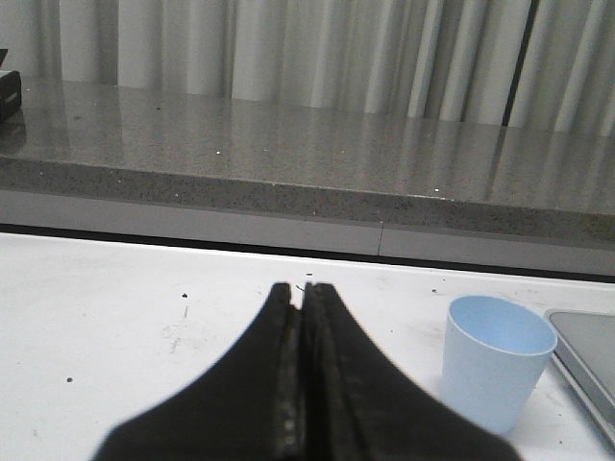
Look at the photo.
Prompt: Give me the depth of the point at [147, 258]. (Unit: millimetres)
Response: Around 557 mm.

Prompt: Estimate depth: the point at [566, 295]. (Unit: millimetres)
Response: Around 574 mm.

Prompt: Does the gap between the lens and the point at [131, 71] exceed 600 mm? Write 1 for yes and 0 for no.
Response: 1

